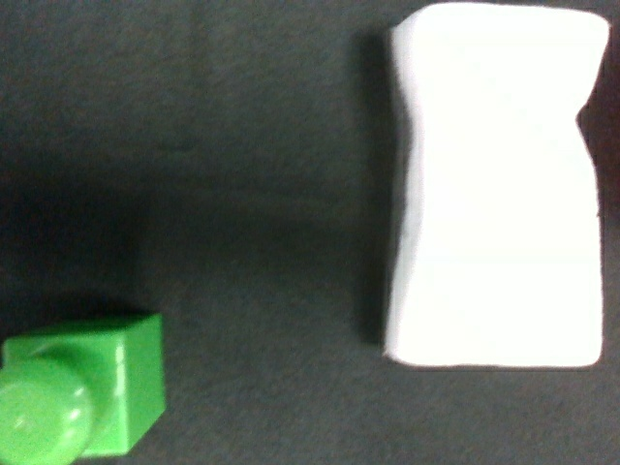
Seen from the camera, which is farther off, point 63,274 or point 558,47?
point 63,274
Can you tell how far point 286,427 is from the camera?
roughly 0.188 m
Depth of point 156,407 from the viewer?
roughly 0.179 m
